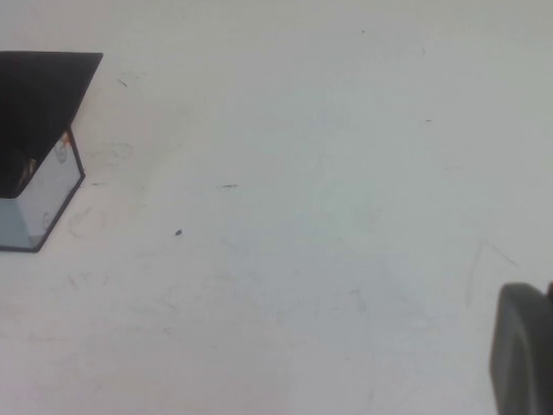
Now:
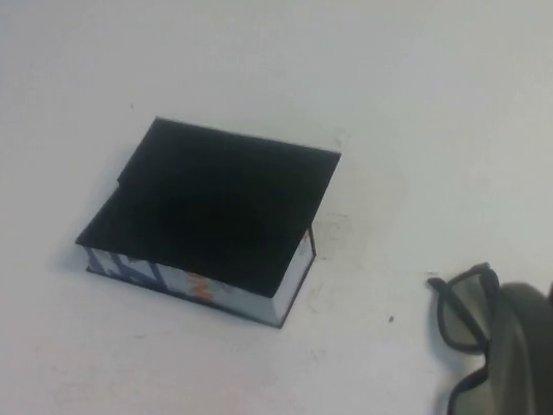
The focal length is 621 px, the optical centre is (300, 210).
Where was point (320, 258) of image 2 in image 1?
[90, 183]
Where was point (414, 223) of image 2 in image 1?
[210, 144]
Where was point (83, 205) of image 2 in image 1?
out of view
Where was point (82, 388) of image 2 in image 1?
out of view
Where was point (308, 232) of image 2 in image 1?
[67, 135]
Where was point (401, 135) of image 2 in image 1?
[195, 73]
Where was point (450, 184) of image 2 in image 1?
[251, 110]
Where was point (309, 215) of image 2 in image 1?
[69, 114]
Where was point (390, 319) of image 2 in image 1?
[178, 233]
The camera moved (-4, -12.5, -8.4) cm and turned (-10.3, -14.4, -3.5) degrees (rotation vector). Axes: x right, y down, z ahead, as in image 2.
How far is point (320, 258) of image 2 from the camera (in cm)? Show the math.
Same point in image 1: (90, 183)
Lens distortion: small
Corrected for the turn = (90, 183) rotated by (10.3, 14.4, 3.5) degrees = (256, 65)
Shift in y = 65 − 258 = -193 px
Pixels from centre = 65 − 210 = -145 px
Depth = (focal length × move down − pixels from centre × move ahead) / shift = (621 × (-12.5) − (-145) × (-8.4)) / (-193) = (-7762.5 − 1218) / (-193) = -8980.5 / (-193) = 46.5 cm
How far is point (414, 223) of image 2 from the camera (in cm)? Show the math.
Same point in image 1: (210, 144)
Lens distortion: small
Corrected for the turn = (210, 144) rotated by (10.3, 14.4, 3.5) degrees = (375, 27)
Shift in y = 27 − 223 = -196 px
Pixels from centre = 27 − 210 = -183 px
Depth = (focal length × move down − pixels from centre × move ahead) / shift = (621 × (-12.5) − (-183) × (-8.4)) / (-196) = (-7762.5 − 1537.2) / (-196) = -9299.7 / (-196) = 47.4 cm
